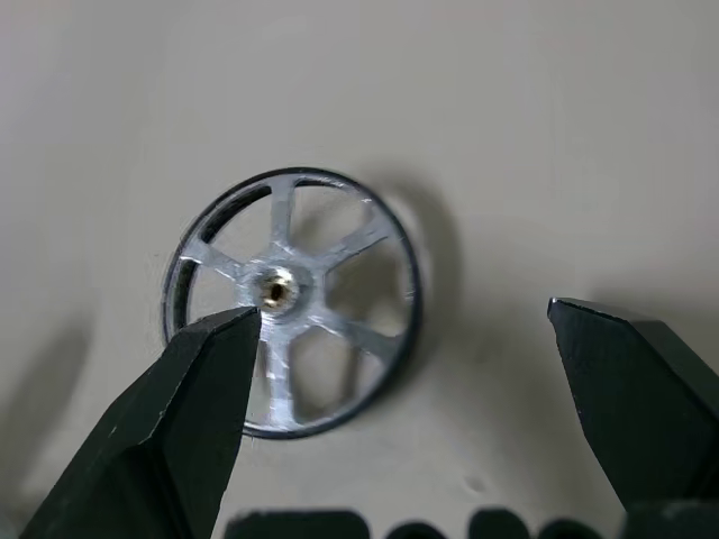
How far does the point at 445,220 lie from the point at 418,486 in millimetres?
83

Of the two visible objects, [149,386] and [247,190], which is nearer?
[149,386]

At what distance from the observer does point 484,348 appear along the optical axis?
5.10 inches

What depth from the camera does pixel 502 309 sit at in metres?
0.132

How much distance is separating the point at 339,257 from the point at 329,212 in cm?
3.4

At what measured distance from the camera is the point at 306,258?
139 mm

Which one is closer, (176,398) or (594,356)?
(176,398)

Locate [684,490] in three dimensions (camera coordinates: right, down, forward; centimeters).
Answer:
(4.7, 3.2, 6.4)

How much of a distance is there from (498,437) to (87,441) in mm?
100

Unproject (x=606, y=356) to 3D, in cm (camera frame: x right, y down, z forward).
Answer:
(4.6, 1.6, 8.2)

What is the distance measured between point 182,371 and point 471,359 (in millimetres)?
87

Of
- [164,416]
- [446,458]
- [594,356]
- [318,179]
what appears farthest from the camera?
[318,179]

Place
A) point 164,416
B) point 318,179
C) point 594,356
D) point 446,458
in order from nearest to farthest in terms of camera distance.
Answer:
point 164,416 → point 594,356 → point 446,458 → point 318,179

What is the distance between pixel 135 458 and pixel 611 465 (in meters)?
0.080

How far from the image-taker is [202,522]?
0.069 metres

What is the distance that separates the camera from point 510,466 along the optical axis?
0.118 m

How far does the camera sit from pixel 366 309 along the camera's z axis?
0.147 m

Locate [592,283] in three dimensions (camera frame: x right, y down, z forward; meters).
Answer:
(0.066, 0.003, 0.125)

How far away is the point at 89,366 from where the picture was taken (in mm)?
211

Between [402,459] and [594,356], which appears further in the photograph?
[402,459]

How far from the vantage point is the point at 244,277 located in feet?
0.463

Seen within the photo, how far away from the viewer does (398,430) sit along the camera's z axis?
0.434 ft

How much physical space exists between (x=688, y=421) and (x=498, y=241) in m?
0.084
